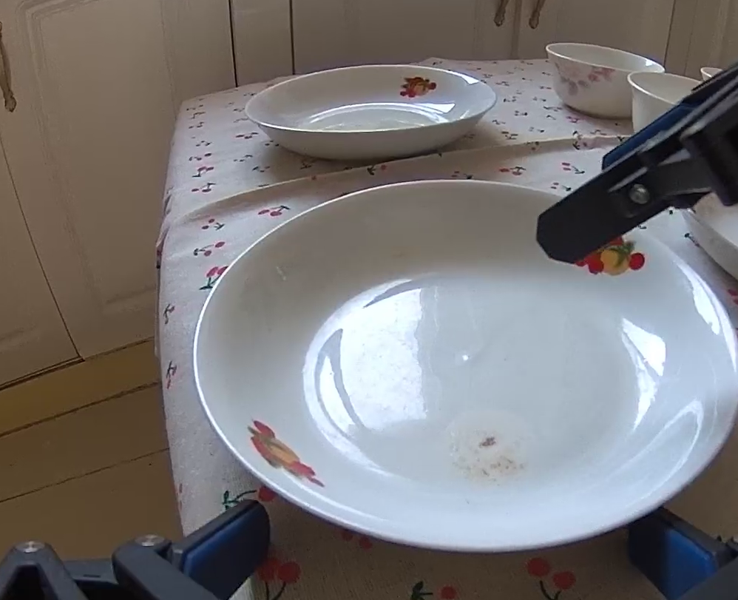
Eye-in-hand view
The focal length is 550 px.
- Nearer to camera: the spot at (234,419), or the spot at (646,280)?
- the spot at (234,419)
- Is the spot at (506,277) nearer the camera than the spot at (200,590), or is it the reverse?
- the spot at (200,590)
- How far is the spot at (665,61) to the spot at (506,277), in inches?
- 40.9in
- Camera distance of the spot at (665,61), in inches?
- 37.7in
